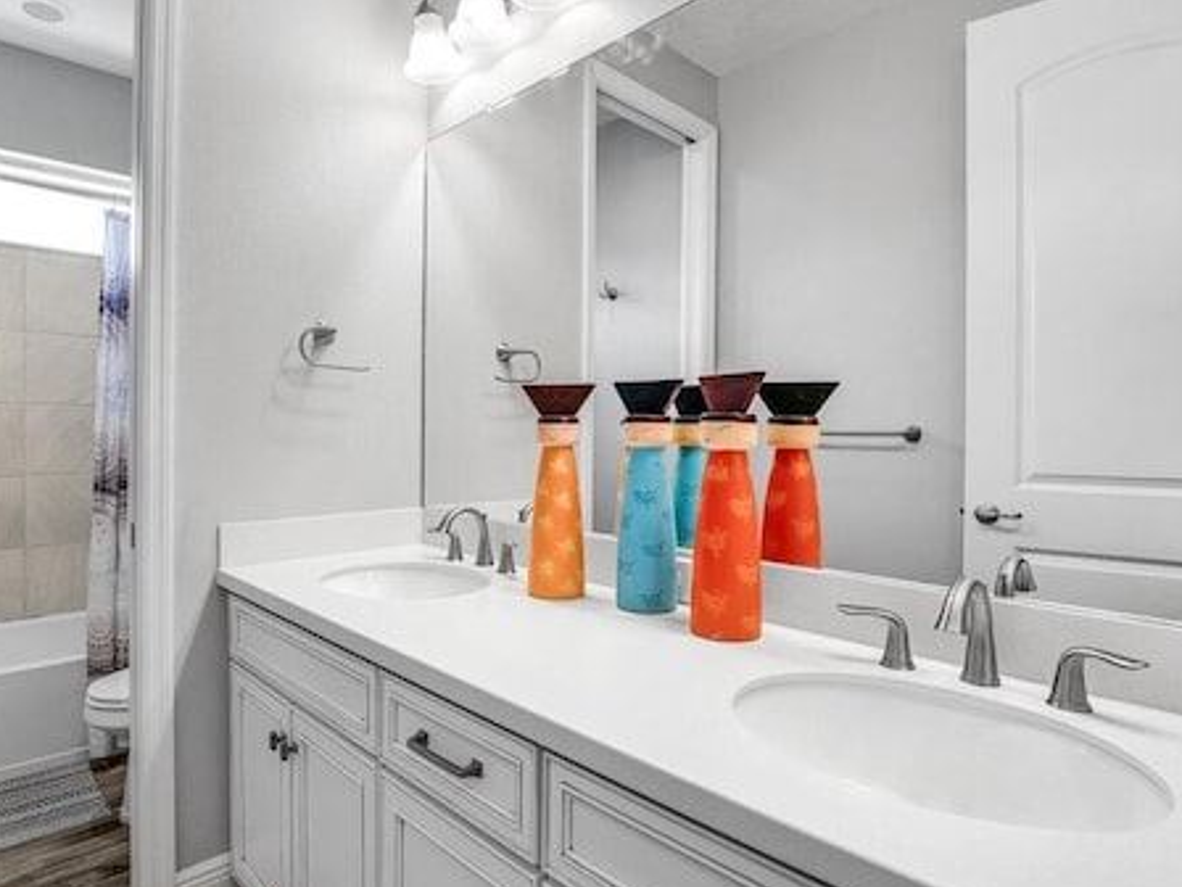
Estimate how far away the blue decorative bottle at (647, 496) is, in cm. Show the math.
Endpoints: (647, 379), (647, 614)
True size ~ 40.0 cm
Size in pixels = 614 - 379 = 235 px
Focal length ~ 730 px
Distance from the camera = focal length * true size / size in pixels = 730 * 40.0 / 235 = 124.3 cm
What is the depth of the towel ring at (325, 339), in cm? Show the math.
Endpoints: (300, 358), (370, 367)
True size ~ 17.4 cm
Size in pixels = sqrt((370 - 300)**2 + (367 - 358)**2) = 71 px
Distance from the camera = focal length * true size / size in pixels = 730 * 17.4 / 71 = 178.9 cm
